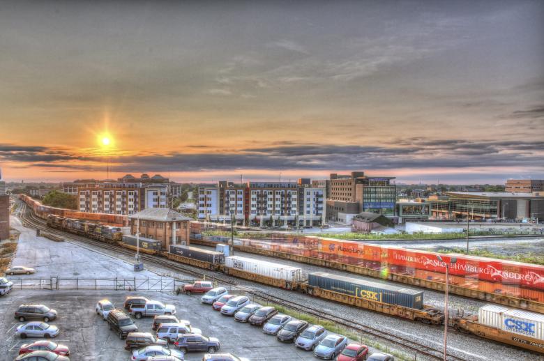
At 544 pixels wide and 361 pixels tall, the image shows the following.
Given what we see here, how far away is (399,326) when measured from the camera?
1176 inches

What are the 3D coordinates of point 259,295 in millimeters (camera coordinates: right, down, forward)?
(-1148, 10794, 37438)

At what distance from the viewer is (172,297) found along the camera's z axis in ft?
118

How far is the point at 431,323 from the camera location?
30.2m

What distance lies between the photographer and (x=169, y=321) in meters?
27.8

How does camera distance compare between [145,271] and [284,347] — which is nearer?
[284,347]

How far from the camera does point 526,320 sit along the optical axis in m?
25.8

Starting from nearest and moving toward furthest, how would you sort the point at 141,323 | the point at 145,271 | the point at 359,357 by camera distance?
the point at 359,357 < the point at 141,323 < the point at 145,271

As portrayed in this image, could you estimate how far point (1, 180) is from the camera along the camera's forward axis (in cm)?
7450

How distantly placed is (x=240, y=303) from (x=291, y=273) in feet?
28.4

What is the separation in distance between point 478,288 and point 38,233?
74503 mm

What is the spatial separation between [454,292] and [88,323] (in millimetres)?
32152

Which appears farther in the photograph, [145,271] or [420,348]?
[145,271]

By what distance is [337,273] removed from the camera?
46406 millimetres

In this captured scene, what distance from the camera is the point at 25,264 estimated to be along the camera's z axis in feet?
164

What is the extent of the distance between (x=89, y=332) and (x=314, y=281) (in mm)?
19603

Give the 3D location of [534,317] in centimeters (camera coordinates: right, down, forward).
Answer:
(1715, 895, 2598)

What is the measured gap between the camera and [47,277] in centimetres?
4319

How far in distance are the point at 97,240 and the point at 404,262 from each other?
5422cm

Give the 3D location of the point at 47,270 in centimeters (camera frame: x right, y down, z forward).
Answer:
(-2615, 1053, 4641)

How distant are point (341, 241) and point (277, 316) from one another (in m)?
24.0

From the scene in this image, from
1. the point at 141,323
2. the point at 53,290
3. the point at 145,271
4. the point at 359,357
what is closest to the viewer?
the point at 359,357

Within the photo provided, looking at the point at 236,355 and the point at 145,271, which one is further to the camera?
the point at 145,271
